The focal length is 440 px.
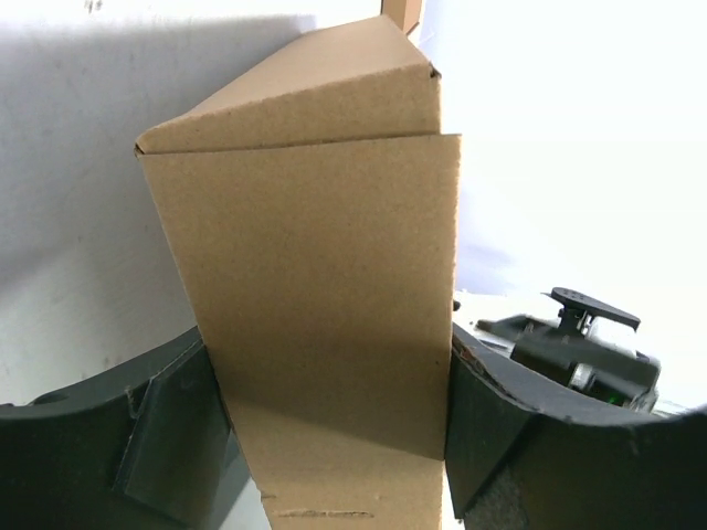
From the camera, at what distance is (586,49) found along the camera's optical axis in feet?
2.186

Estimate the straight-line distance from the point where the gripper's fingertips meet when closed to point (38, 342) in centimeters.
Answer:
11.4

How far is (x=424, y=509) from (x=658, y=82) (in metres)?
0.776

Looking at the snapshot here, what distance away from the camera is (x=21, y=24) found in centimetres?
12.6

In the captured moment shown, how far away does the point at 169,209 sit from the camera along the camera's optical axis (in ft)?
0.285

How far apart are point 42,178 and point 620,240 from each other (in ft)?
2.806

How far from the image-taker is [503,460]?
74 mm

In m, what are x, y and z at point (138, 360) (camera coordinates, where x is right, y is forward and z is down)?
(-0.047, 0.096, 0.020)

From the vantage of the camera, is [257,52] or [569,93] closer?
[257,52]

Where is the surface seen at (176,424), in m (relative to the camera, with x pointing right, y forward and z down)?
(-0.037, 0.092, 0.033)

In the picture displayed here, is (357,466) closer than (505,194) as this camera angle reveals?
Yes

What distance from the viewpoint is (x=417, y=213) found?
84mm

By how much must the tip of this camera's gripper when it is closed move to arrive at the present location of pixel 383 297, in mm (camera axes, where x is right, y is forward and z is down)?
(12, -54, -11)

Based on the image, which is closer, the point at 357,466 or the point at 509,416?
the point at 509,416

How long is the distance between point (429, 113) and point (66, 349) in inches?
6.91

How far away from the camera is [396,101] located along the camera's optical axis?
7.4cm

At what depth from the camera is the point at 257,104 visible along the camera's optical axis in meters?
0.075

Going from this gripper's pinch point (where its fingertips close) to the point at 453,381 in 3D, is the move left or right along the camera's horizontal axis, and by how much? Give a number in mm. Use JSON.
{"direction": "right", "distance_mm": 31}

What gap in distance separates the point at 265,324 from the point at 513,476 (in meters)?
0.060

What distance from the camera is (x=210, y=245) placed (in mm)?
91

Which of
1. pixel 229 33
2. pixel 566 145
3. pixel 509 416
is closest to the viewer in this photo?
pixel 509 416

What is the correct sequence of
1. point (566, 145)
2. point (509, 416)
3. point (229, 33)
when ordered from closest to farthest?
point (509, 416) < point (229, 33) < point (566, 145)

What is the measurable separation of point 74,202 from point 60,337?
54mm

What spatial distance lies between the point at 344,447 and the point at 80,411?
7.7cm

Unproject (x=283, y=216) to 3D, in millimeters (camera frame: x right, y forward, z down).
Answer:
(-13, 86, -10)

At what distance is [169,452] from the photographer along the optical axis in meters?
0.089

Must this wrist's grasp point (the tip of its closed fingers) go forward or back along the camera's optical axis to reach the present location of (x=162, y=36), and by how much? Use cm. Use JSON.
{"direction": "forward", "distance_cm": 2.9}
